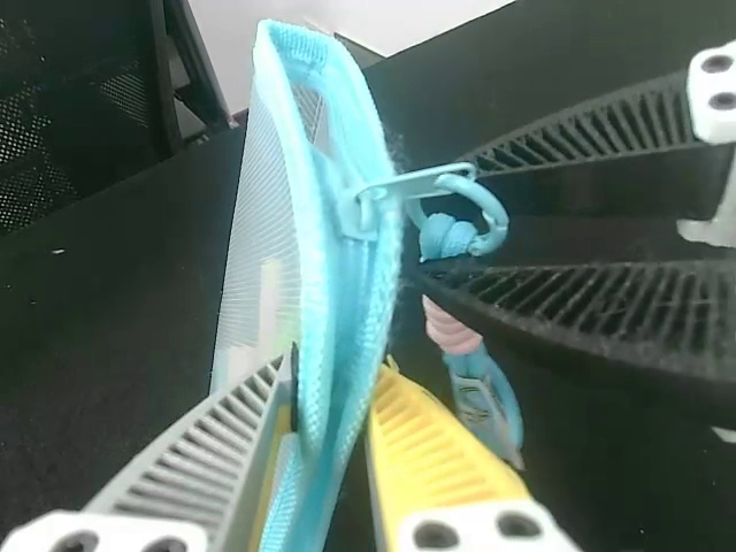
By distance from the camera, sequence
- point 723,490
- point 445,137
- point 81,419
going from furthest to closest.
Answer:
point 445,137
point 81,419
point 723,490

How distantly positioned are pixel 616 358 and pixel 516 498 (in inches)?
1.24

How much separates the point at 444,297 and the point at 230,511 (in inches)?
2.75

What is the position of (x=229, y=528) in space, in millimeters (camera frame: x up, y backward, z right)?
(-37, -76, -18)

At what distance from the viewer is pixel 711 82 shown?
0.114 m

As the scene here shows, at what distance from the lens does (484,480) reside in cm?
9.0

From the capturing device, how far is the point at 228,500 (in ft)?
0.264

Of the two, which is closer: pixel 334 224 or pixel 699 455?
pixel 334 224

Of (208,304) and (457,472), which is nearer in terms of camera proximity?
(457,472)

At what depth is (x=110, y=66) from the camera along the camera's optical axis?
458 mm

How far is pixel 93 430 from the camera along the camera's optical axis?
0.313m

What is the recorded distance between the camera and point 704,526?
22.7 centimetres

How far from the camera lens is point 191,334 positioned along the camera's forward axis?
349 millimetres

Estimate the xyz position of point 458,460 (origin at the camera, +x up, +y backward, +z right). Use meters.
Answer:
(-0.035, -0.095, 0.019)

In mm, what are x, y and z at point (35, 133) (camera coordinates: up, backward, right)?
(118, -457, -279)

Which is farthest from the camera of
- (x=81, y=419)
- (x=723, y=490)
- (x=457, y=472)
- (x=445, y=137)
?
(x=445, y=137)

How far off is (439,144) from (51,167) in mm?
350

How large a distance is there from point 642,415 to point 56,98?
1.616ft

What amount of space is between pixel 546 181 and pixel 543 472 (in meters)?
0.177

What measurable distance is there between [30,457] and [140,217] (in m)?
0.203

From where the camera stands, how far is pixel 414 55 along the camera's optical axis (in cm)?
52.8

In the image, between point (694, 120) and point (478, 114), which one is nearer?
point (694, 120)

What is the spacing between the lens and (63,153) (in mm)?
478
